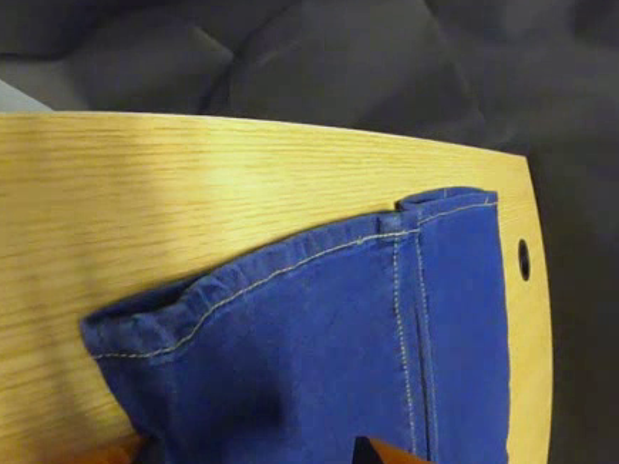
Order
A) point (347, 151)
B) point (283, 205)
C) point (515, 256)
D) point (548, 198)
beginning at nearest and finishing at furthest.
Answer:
1. point (283, 205)
2. point (347, 151)
3. point (515, 256)
4. point (548, 198)

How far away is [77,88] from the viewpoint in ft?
2.93

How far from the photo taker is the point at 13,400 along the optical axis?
10.6cm

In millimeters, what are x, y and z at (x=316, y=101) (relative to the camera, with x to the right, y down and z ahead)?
(18, -278, 828)

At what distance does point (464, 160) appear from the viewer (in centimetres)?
43.4

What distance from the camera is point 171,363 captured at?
149mm

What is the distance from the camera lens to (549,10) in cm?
55.8

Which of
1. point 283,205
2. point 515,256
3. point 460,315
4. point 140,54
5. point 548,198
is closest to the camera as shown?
point 283,205

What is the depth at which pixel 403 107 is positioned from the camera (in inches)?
30.69

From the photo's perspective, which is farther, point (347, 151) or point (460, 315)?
point (460, 315)

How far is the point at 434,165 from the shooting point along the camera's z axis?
366 mm

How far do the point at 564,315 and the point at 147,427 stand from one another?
74.3 centimetres

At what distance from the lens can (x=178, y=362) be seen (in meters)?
0.15

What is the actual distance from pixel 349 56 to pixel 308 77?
0.310 feet

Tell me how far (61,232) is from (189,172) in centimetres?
6.0

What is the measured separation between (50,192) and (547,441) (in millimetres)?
895

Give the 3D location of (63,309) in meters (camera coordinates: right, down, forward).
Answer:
(-0.076, 0.027, 0.125)

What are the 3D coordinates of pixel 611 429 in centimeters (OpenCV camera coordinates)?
(54.9, 37.7, 60.5)

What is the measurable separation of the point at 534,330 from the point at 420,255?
0.41 metres

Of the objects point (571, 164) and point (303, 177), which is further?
point (571, 164)

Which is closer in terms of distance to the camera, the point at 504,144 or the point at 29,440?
the point at 29,440

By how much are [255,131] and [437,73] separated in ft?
2.05

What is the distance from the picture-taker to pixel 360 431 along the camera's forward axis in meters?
0.23
